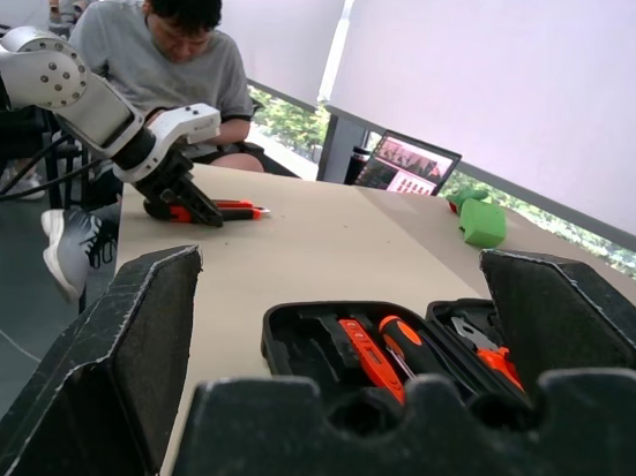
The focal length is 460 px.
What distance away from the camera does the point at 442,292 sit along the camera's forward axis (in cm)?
50.5

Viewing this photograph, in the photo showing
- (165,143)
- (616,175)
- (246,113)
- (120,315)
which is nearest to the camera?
(120,315)

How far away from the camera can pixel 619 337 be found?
0.061 meters

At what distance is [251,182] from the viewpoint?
71.9 centimetres

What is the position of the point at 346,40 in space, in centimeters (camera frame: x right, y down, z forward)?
(10.0, -68.0, 158.1)

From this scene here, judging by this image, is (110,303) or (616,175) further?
(616,175)

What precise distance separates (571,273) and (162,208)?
462 mm

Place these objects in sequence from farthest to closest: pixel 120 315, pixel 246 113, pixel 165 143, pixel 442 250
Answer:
pixel 246 113, pixel 442 250, pixel 165 143, pixel 120 315

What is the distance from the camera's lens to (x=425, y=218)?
0.790 meters

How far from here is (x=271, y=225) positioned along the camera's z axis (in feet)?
1.868

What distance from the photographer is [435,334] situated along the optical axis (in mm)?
365

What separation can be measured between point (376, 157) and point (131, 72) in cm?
65.2

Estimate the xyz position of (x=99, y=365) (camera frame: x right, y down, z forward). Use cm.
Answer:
(-2.7, 1.6, 5.6)

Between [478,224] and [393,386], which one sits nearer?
[393,386]

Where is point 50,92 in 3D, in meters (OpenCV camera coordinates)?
(-0.214, -0.116, 0.361)

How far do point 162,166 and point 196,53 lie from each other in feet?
2.396

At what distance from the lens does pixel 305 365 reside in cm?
32.3

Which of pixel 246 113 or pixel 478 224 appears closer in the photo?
pixel 478 224

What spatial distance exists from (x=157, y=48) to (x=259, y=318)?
0.899m

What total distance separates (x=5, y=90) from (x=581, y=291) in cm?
40.1

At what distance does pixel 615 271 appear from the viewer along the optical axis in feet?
2.330

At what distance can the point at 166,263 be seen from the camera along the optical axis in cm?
8.1

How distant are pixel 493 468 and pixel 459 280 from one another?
1.754 feet
